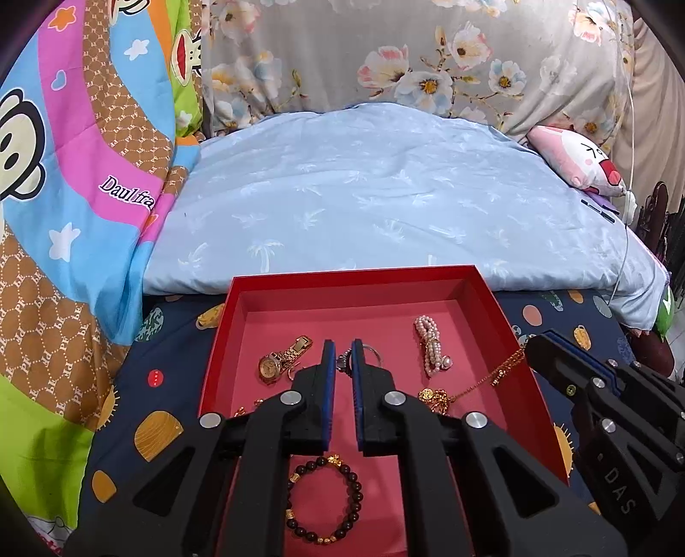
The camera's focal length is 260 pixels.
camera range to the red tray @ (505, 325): 0.19m
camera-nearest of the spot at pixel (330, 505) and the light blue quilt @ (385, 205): the spot at pixel (330, 505)
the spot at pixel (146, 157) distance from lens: 0.34m
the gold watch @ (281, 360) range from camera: 0.21m
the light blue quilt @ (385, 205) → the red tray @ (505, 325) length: 0.23m
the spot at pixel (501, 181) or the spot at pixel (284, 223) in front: the spot at pixel (284, 223)
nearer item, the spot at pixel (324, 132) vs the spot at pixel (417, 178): the spot at pixel (417, 178)
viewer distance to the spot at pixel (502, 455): 0.05m
